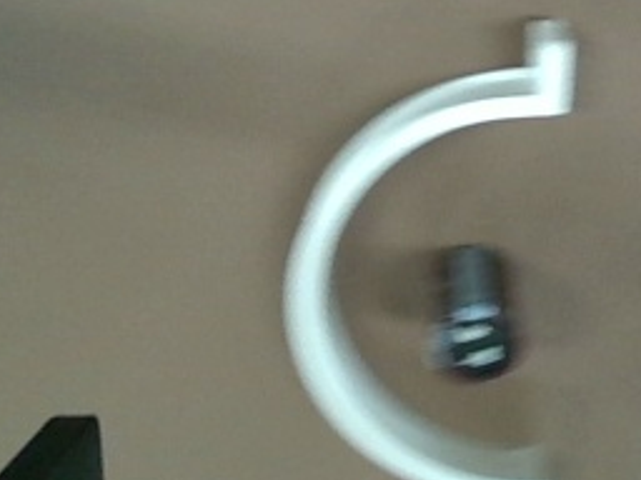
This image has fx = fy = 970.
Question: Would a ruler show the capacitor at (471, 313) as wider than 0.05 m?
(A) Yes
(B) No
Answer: B

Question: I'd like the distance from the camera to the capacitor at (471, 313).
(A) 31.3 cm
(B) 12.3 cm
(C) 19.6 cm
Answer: A

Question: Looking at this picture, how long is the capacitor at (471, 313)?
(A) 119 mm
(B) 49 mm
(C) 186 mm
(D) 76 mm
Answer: B

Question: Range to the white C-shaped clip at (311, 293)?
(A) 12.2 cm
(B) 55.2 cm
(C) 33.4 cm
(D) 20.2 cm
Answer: C

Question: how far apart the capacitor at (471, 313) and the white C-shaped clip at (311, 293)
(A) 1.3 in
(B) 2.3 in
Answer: B

